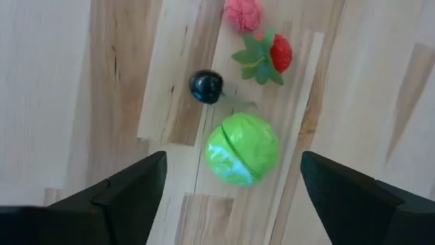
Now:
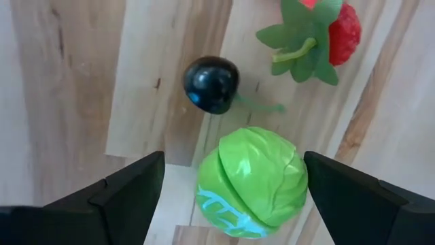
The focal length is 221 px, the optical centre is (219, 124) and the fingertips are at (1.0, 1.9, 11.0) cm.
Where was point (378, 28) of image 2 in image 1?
[312, 50]
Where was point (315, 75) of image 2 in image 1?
[270, 79]
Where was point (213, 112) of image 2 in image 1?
[208, 103]
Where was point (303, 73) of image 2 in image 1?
[263, 78]
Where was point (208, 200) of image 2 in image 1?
[214, 152]
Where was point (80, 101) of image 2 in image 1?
[123, 101]
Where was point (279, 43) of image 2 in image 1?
[245, 60]
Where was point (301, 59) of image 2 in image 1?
[259, 69]
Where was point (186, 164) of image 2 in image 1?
[191, 144]
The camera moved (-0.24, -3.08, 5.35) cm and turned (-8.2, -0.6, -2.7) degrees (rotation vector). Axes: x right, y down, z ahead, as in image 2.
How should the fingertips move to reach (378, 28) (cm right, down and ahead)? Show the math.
Match in image 1: (312, 50)
Lens distortion: small
Corrected for the turn = (312, 50) rotated by (8.2, 0.6, 2.7) degrees = (325, 17)
Disparity in x = 325 - 378 = -53 px
Pixels from centre = 325 - 219 = 106 px
Depth = (focal length · move right - pixels from centre · move ahead) / disparity = (221 · (-0.24) - 106 · 5.35) / (-53) = (-53.04 - 567.1) / (-53) = -620.14 / (-53) = 11.7 cm
Right of the camera ≈ 8.6 cm
Down from the camera ≈ -5.2 cm
From the fingertips = (right, down, depth) - fingertips = (8.6, -5.2, 11.7) - (1.0, 1.9, 11.0) = (7.6, -7.1, 0.7) cm
Between the fingers? no
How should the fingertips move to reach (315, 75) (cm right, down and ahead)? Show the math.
Match in image 1: (270, 79)
Lens distortion: small
Corrected for the turn = (270, 79) rotated by (8.2, 0.6, 2.7) degrees = (277, 47)
Disparity in x = 277 - 315 = -38 px
Pixels from centre = 277 - 219 = 58 px
Depth = (focal length · move right - pixels from centre · move ahead) / disparity = (221 · (-0.24) - 58 · 5.35) / (-38) = (-53.04 - 310.3) / (-38) = -363.34 / (-38) = 9.6 cm
Right of the camera = (x - centre x) · depth / focal length = (315 - 219) · 9.6 / 221 = 4.2 cm
Down from the camera = (y - centre y) · depth / focal length = (75 - 124) · 9.6 / 221 = -2.1 cm
From the fingertips = (right, down, depth) - fingertips = (4.2, -2.1, 9.6) - (1.0, 1.9, 11.0) = (3.2, -4.0, -1.4) cm
Between the fingers? no
